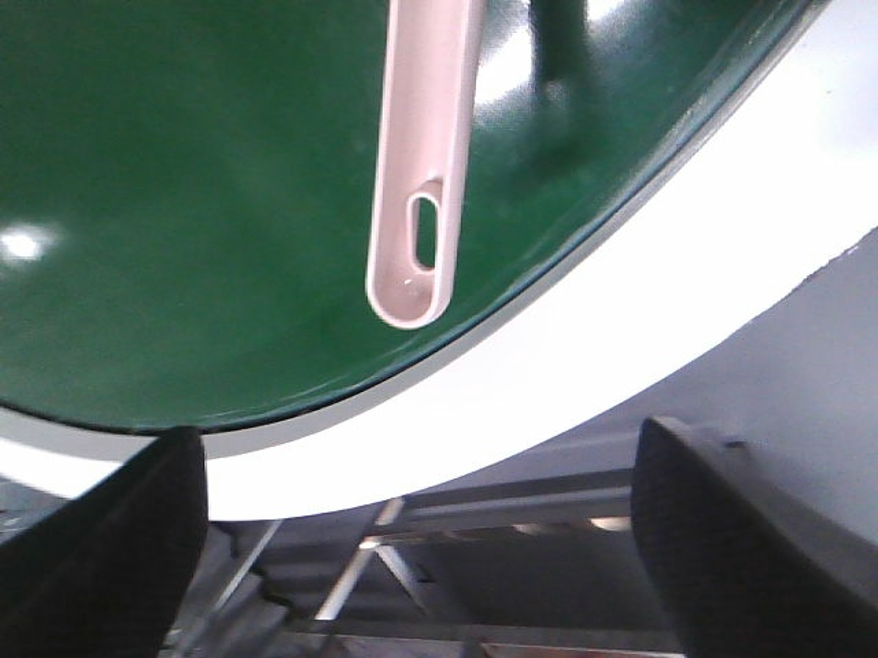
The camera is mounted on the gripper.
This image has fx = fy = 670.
distance from fingertips to the handle in inches? A rough figure will do. Answer in JSON. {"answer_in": 6}
